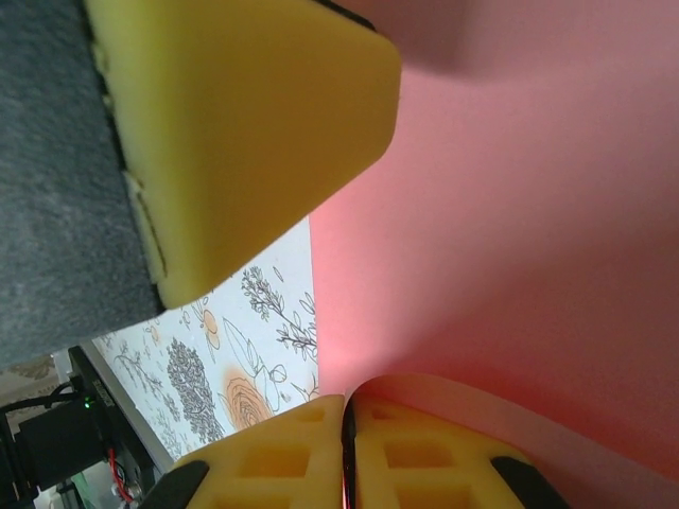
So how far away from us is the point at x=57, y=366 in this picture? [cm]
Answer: 58.3 centimeters
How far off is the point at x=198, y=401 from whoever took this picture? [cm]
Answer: 20.8 centimeters
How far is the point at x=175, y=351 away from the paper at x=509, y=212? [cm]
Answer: 19.4 centimeters
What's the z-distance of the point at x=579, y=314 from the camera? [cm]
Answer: 6.6 centimeters
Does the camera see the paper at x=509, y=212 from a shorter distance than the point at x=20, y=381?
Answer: Yes
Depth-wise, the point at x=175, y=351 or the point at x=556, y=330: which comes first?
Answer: The point at x=556, y=330
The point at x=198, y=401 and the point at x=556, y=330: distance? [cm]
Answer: 18.6 centimeters
